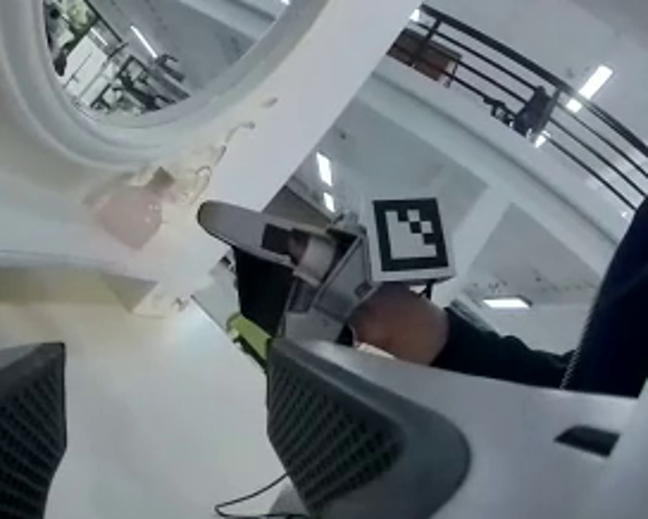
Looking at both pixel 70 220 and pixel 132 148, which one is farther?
pixel 132 148

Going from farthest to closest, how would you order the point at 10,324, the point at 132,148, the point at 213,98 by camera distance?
the point at 213,98, the point at 132,148, the point at 10,324

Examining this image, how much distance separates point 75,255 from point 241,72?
15.40 inches

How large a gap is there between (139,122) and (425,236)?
36.1cm

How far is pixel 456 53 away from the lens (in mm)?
3208

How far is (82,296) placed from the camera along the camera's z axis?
383 mm

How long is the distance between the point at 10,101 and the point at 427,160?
3407 mm

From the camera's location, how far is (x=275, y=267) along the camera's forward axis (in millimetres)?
315

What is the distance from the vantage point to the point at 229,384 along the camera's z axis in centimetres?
58.3

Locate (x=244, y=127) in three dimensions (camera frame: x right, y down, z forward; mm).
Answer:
(-124, -219, 568)

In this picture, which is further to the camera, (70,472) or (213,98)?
(213,98)

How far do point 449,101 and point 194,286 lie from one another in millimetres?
2970

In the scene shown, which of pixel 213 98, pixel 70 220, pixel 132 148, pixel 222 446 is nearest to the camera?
pixel 70 220

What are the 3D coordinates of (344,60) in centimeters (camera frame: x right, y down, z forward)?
(7.5, -46.1, 80.1)

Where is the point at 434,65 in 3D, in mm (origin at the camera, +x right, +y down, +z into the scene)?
(1129, -1697, 3170)

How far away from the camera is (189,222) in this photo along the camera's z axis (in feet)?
2.110

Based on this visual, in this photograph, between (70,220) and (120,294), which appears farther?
(120,294)

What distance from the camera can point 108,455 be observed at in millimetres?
259

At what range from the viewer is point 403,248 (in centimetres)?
27.5

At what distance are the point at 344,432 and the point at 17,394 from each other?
71 mm

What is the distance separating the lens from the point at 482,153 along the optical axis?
9.530 feet

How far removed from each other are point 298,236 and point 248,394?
42.9 centimetres

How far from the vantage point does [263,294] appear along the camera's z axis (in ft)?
1.062
